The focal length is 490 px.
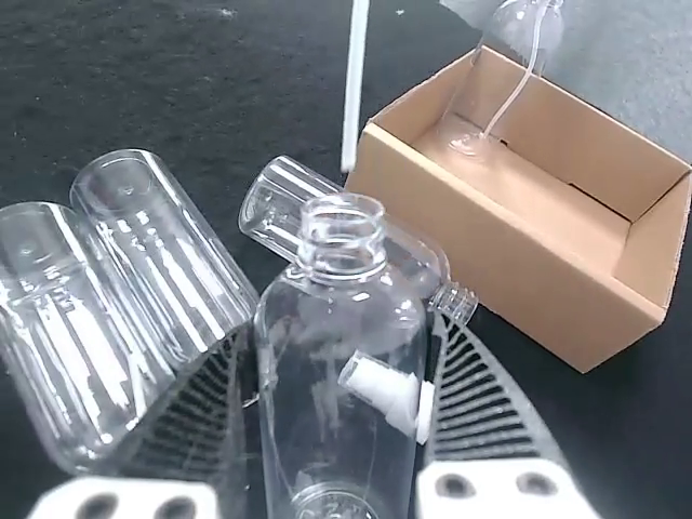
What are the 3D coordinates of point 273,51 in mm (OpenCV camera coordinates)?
(-47, -140, 342)

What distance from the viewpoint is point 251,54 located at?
0.332 metres

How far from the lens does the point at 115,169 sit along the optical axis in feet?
0.690

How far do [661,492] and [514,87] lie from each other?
24.4 cm

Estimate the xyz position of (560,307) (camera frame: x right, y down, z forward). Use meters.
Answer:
(0.103, 0.026, 0.230)

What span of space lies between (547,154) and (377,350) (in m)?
0.269

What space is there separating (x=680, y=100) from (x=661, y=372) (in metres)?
0.425

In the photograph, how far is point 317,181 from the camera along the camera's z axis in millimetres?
223

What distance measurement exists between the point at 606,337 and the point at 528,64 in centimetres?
17.0

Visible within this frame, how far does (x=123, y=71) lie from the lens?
0.286m

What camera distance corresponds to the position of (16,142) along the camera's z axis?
235 mm

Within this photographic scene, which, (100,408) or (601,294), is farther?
(601,294)

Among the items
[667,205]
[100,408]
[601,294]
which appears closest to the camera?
[100,408]

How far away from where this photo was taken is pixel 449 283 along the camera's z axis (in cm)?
22.9

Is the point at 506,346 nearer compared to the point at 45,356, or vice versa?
the point at 45,356

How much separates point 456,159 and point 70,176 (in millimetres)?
225

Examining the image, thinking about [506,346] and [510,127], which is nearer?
[506,346]

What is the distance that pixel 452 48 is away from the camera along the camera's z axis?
1.374 ft

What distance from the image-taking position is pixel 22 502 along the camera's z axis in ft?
0.499

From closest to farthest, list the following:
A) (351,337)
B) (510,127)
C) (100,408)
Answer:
(351,337), (100,408), (510,127)

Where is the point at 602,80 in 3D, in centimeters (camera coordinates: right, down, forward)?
(31.1, -20.4, 58.3)

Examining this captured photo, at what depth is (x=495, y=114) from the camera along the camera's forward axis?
342mm
